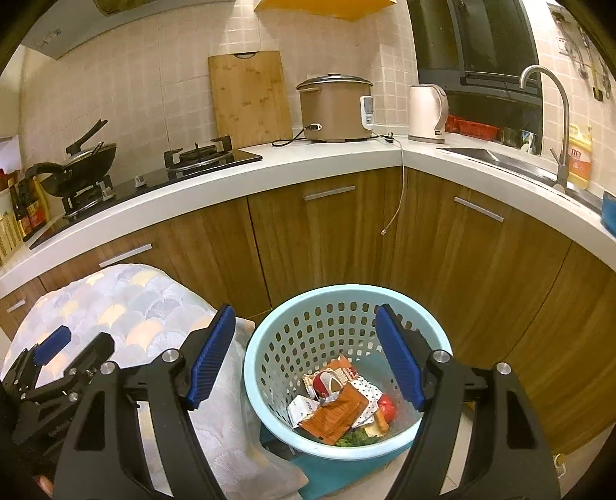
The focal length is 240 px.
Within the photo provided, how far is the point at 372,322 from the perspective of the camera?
39.1cm

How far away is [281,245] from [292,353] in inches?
10.91

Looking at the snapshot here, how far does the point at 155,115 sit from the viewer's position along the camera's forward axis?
70.2 cm

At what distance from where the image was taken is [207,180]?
16.69 inches

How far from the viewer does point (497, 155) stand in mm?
621

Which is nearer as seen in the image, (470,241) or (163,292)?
(163,292)

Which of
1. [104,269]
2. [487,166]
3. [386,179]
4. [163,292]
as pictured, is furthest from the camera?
[386,179]

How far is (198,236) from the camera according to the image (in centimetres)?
46.9

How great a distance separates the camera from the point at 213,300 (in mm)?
557

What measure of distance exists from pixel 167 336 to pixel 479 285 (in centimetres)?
66.4

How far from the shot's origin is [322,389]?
369mm

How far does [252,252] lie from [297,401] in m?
0.346

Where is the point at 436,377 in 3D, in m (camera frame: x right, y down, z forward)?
(0.045, 0.045, 0.065)

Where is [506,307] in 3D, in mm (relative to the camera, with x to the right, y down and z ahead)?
(488, 141, 414)

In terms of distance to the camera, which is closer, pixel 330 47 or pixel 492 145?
pixel 492 145

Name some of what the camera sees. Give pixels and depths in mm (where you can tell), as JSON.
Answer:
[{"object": "white counter", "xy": [270, 169], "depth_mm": 465}, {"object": "cutting board", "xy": [248, 98], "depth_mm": 810}, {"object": "light blue perforated basket", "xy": [347, 293], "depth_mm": 377}, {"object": "kettle", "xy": [427, 114], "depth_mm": 700}, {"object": "fan-patterned cloth", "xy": [127, 300], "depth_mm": 294}, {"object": "sink tap", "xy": [565, 122]}]

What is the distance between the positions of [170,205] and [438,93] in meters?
0.907

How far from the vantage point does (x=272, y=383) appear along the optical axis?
1.007 ft
